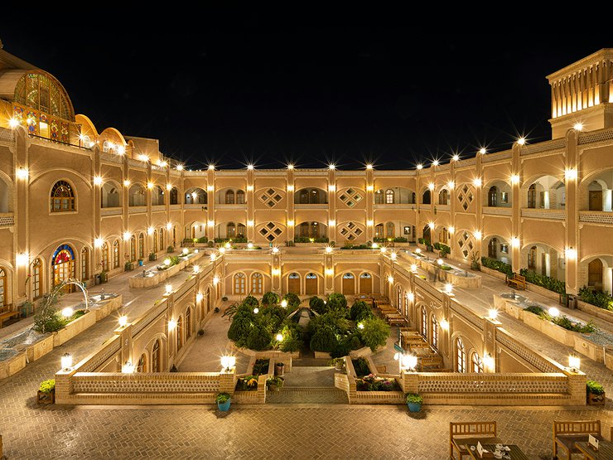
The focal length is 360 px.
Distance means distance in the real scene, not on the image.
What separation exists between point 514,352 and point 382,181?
2278 centimetres

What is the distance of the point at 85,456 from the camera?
23.8 feet

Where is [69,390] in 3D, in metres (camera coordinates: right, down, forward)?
(-6.07, 4.11, 9.11)

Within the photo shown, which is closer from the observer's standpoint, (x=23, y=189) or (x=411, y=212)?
(x=23, y=189)

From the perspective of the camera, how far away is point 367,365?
1503cm

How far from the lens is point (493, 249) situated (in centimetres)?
2560

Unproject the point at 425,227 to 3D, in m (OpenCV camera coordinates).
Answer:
(10.81, -0.23, 32.41)

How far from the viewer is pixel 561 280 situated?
806 inches

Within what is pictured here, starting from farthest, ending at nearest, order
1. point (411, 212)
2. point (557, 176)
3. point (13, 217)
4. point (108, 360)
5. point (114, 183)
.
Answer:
point (411, 212), point (114, 183), point (557, 176), point (13, 217), point (108, 360)

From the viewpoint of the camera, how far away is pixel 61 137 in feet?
66.3

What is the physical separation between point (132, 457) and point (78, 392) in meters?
3.11

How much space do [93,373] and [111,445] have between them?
2.54 m

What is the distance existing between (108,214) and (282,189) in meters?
14.9

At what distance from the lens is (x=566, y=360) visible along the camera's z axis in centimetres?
1109

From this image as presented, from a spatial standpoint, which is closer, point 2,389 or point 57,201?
point 2,389

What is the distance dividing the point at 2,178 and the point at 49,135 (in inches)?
232

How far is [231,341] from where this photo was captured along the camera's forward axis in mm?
19079

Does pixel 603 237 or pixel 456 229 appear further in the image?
pixel 456 229

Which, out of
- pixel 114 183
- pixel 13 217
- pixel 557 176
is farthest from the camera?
pixel 114 183

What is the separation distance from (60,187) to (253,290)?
14853 millimetres

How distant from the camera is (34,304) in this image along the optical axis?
15491 mm

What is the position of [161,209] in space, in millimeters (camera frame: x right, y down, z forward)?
(-11603, -1659, 28404)

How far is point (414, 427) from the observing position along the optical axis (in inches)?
333
